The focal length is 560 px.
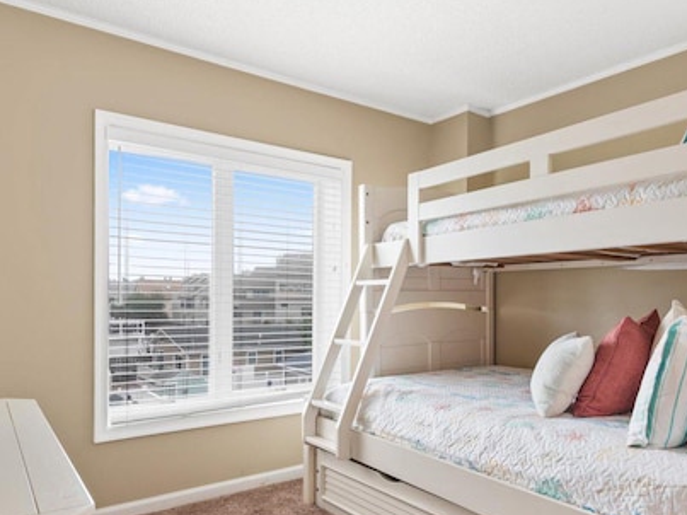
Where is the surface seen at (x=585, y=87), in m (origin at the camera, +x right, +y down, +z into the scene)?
(1.44, -1.00, 3.32)

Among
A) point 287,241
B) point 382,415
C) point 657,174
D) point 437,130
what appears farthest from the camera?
point 437,130

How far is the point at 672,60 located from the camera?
9.58 ft

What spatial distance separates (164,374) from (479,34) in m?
2.38

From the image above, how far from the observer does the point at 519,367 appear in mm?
3446

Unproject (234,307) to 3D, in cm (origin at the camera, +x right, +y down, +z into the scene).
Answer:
(-62, 29, 321)

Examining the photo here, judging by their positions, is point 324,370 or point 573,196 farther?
point 324,370

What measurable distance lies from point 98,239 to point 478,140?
2486mm

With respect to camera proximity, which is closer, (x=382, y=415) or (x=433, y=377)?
(x=382, y=415)

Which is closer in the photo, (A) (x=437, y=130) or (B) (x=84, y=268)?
(B) (x=84, y=268)

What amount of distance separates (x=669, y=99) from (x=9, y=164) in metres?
2.65

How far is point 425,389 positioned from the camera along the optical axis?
2.56 m

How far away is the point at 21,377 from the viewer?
8.37 ft

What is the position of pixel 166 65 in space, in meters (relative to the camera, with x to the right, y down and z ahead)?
(-0.92, -1.00, 3.04)

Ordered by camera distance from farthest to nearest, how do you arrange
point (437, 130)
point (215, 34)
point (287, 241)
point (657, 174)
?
point (437, 130)
point (287, 241)
point (215, 34)
point (657, 174)

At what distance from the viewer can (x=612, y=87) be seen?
10.4 ft

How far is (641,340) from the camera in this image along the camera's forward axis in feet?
6.76

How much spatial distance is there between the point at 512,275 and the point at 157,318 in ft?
7.17

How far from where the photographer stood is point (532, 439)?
182cm

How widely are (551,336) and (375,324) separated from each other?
4.25 ft

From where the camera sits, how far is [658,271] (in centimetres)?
285

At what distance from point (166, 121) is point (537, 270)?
2.31m

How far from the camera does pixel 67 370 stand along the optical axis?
2.67 metres
